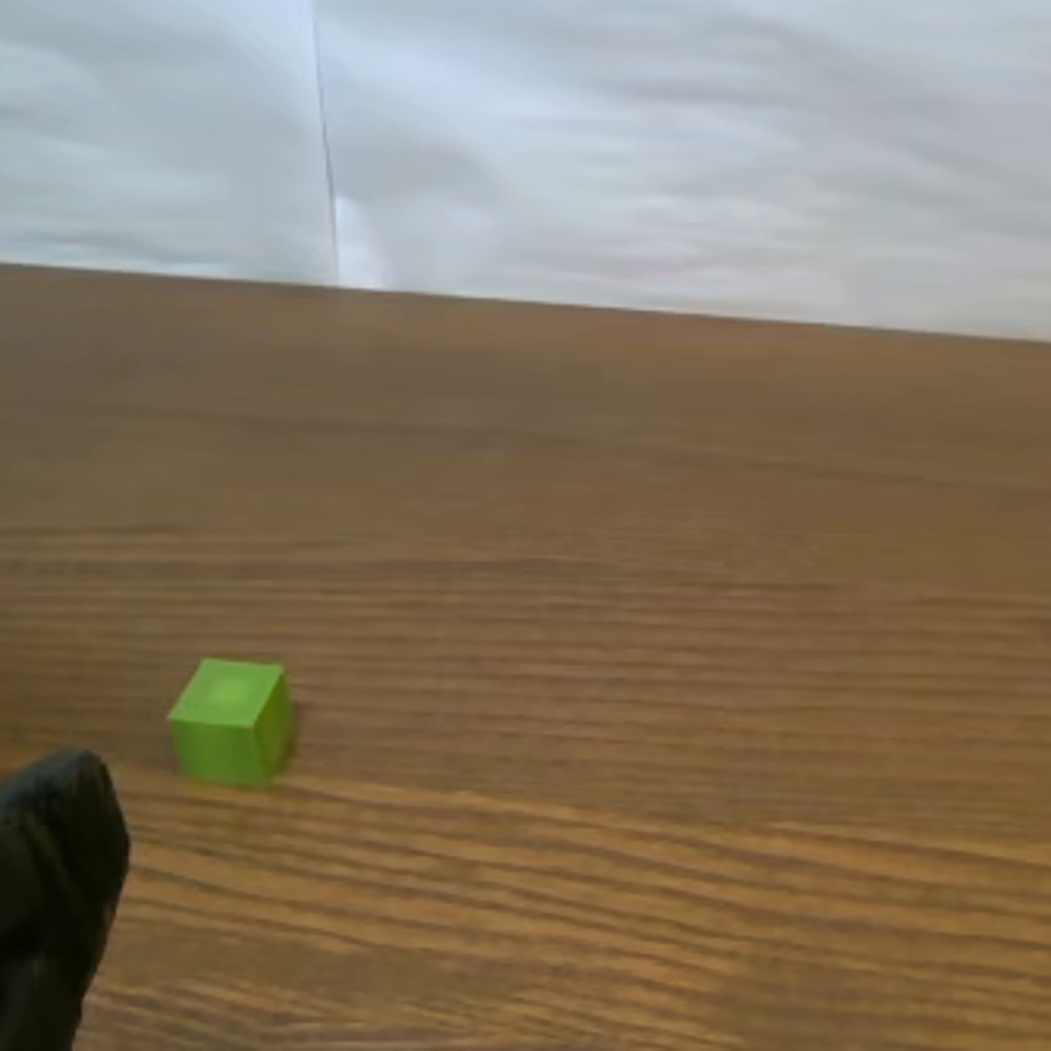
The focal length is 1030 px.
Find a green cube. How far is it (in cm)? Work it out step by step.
Location: (233, 720)
Edge pixels: (170, 723), (293, 723)
Size in pixels = 293 - 170 = 123 px
Real size ≈ 3.5 cm
Distance = focal length * real size / size in pixels = 1030 * 3.5 / 123 = 29.3 cm
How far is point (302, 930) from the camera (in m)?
0.273
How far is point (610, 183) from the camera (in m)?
0.599
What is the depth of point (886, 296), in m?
0.620
